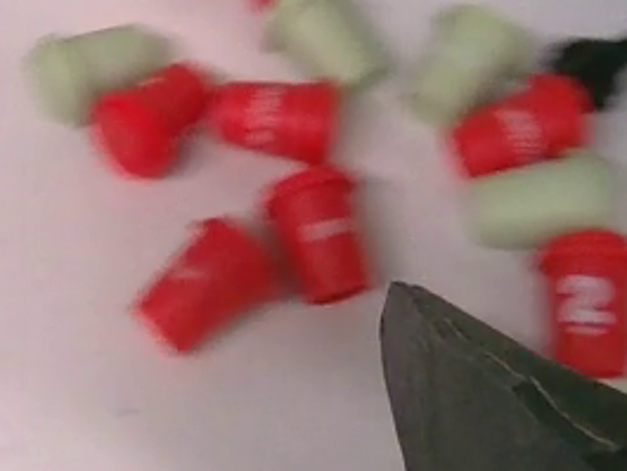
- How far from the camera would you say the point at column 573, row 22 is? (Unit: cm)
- Approximately 40.3 centimeters.
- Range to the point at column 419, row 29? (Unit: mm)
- Roughly 395 millimeters.
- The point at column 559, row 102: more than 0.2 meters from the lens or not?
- yep
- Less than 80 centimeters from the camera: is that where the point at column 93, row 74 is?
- yep
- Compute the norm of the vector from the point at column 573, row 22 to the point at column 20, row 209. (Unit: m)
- That's roughly 0.238 meters.
